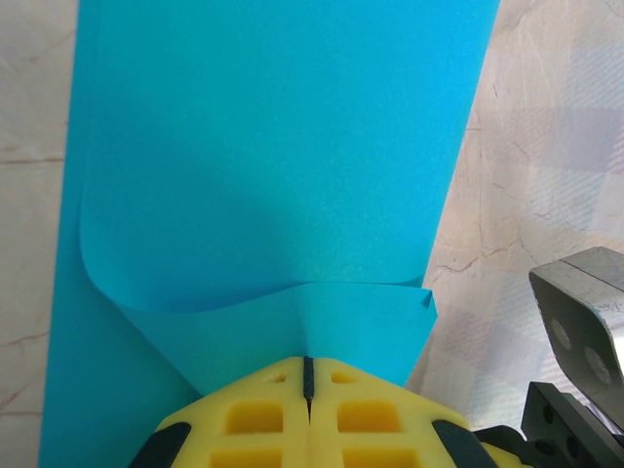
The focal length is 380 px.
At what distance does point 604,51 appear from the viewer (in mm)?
184

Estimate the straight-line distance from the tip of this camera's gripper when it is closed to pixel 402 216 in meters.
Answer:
0.05

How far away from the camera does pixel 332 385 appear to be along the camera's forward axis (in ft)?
0.24

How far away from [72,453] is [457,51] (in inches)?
4.82

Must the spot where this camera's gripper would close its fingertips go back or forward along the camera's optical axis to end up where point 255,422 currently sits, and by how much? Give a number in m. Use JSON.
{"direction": "back", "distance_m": 0.022}

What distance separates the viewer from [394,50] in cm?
8.6

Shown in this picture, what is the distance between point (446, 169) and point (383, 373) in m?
0.07

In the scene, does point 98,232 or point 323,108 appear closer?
point 98,232

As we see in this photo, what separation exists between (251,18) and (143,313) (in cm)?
5.2

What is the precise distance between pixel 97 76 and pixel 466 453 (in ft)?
0.24

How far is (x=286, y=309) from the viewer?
85 millimetres

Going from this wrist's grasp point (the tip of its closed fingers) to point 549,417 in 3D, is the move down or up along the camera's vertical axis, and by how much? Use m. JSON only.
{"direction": "down", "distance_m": 0.033}

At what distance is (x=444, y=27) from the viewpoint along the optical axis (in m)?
0.10

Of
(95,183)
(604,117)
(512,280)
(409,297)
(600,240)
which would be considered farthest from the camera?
(600,240)

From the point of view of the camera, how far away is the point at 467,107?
4.43 inches

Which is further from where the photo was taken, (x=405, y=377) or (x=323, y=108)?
(x=405, y=377)

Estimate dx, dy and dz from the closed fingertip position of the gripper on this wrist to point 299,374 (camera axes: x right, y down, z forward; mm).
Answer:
(-2, -6, -14)

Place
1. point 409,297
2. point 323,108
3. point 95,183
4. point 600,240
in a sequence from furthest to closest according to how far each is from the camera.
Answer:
1. point 600,240
2. point 409,297
3. point 323,108
4. point 95,183

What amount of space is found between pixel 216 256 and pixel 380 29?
0.194ft

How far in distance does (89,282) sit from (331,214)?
50 millimetres

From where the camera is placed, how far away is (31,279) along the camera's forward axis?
0.172 ft

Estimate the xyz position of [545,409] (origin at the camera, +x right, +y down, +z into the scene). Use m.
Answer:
(0.091, 0.067, 0.145)

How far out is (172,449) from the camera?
0.06 m

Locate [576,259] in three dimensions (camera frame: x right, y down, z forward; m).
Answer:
(0.084, 0.008, 0.118)

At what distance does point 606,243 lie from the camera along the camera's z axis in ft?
0.99

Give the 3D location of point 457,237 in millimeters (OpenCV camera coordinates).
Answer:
(52, 1, 132)

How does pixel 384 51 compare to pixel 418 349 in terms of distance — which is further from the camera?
pixel 418 349
